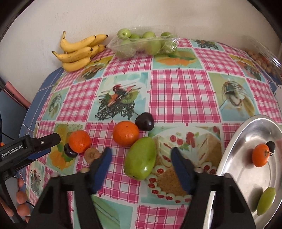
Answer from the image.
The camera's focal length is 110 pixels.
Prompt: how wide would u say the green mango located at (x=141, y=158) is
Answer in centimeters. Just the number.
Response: 3.5

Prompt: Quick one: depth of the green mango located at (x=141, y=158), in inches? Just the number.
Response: 4.5

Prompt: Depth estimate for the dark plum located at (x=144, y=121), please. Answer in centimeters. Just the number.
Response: 14.7

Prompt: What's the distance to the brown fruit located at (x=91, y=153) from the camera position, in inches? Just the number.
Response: 5.5

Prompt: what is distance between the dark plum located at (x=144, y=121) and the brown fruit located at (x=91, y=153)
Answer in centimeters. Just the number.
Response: 9.0

